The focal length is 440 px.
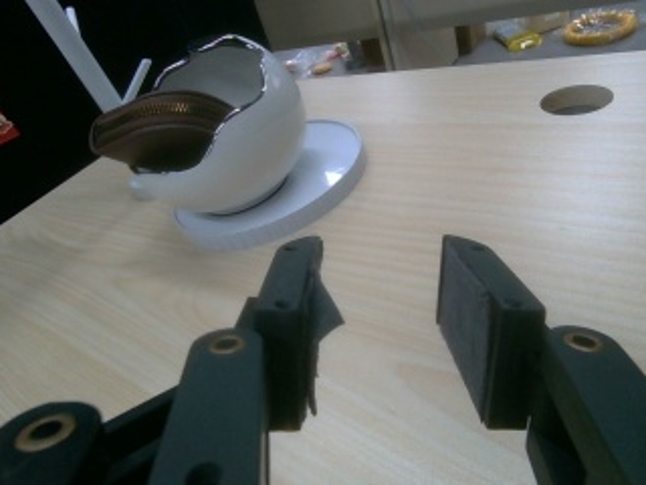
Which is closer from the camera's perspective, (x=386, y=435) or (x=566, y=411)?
(x=566, y=411)

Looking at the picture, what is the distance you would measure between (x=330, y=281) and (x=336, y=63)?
2492 millimetres

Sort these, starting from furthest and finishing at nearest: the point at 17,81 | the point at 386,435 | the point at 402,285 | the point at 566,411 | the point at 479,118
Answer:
the point at 17,81, the point at 479,118, the point at 402,285, the point at 386,435, the point at 566,411

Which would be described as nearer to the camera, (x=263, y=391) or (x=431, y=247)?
(x=263, y=391)

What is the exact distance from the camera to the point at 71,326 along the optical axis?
31.2cm

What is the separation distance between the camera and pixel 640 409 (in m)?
0.05

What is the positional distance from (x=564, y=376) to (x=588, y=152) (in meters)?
0.25

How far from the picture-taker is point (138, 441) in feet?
0.21

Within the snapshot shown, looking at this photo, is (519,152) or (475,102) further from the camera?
(475,102)

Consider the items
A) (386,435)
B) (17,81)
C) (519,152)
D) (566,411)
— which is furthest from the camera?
(17,81)

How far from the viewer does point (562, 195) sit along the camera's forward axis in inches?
9.53

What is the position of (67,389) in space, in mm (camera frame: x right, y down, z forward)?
(-150, 86, 262)

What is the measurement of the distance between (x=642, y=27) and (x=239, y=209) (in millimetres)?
2095

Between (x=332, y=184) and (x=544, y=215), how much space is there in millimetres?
140

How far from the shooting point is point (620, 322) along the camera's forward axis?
17.3cm

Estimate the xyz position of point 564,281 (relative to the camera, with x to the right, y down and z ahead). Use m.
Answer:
(0.111, 0.018, 0.197)

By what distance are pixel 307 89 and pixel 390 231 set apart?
319 millimetres

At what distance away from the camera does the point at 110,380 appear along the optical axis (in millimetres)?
255

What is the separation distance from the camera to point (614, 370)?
6.0 centimetres

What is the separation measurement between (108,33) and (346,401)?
1109 millimetres

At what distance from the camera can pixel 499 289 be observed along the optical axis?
76mm

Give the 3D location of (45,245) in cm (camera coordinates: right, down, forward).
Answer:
(-26.7, 0.3, 43.2)

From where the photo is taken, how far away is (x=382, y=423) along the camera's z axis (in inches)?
6.96
